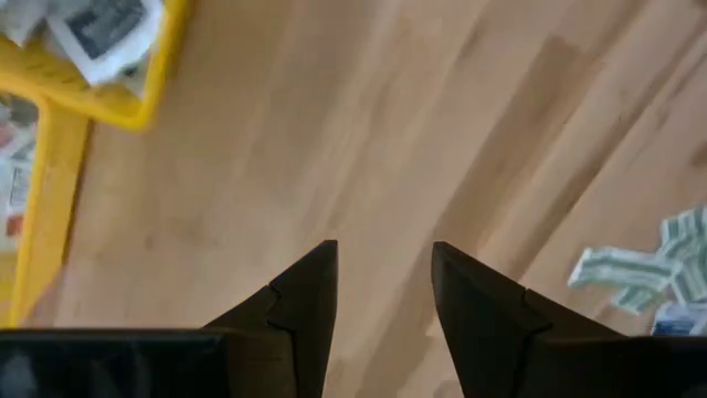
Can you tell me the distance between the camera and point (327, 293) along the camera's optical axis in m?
0.082

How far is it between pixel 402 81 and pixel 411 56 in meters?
0.014

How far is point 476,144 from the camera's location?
0.752 feet

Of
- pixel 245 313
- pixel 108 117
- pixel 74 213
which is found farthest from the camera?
pixel 74 213

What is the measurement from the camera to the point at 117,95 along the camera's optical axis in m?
0.165

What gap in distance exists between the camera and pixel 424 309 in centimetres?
27.6

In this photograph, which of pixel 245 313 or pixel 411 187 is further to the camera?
pixel 411 187

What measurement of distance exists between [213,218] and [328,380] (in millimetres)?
167

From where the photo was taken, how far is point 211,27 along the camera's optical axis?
19.2 centimetres

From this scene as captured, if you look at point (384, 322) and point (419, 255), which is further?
point (384, 322)

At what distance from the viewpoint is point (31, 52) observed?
161mm

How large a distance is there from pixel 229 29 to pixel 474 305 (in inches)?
7.47

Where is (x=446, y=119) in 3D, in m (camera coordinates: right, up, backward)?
(0.056, 0.051, -0.222)

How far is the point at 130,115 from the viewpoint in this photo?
15.7cm

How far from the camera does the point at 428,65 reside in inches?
8.22

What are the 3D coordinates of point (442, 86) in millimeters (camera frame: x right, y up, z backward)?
(52, 69, -214)

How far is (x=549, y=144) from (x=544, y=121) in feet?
0.055
